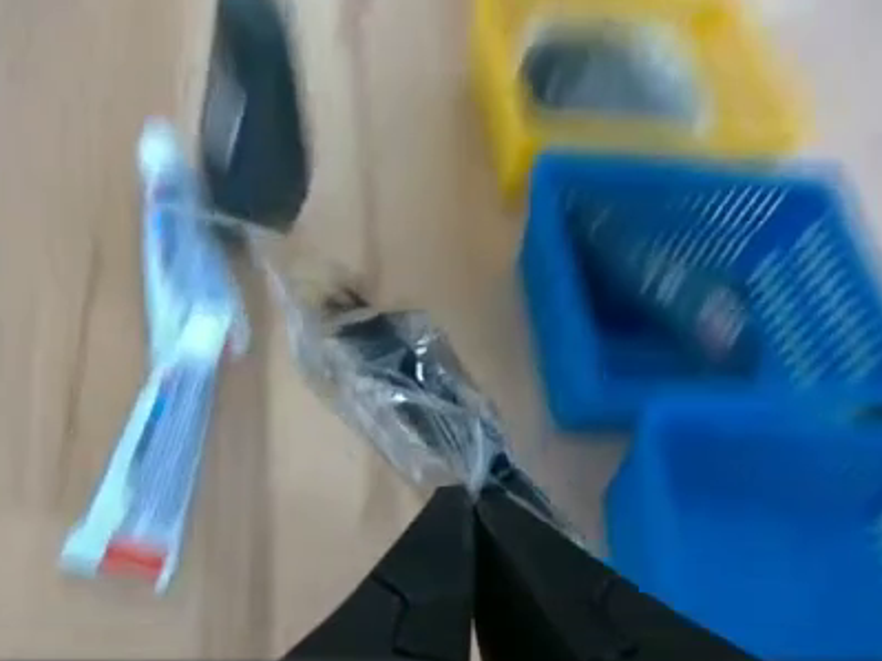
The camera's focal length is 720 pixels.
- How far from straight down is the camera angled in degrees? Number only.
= 35
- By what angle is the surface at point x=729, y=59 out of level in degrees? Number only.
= 77
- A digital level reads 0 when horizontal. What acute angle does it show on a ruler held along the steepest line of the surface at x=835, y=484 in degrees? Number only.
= 74
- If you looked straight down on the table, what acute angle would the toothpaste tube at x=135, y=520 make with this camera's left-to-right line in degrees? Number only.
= 89
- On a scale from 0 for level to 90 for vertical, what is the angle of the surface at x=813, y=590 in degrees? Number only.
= 2
